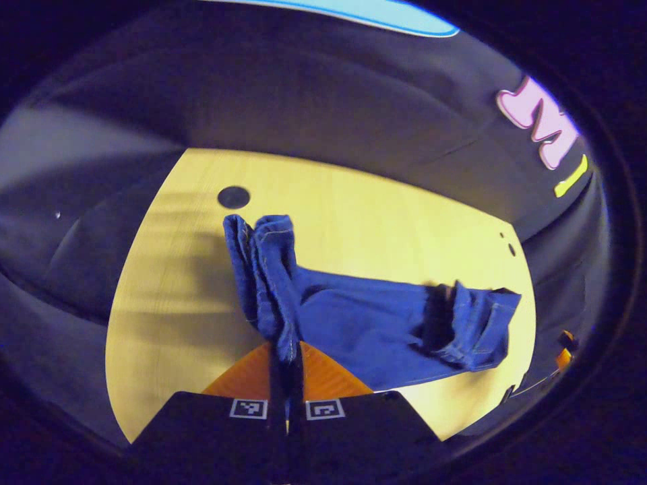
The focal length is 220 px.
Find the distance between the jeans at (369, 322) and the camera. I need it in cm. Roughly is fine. 27 centimetres or so.
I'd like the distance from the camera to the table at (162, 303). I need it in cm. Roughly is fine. Close to 21 centimetres.
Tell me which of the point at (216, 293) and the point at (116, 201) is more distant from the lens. The point at (116, 201) is deeper.
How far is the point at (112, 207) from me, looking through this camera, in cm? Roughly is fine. Estimated at 32 centimetres.
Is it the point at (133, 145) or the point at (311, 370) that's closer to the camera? Pretty sure it's the point at (311, 370).
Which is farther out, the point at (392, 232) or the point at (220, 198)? The point at (392, 232) is further away.
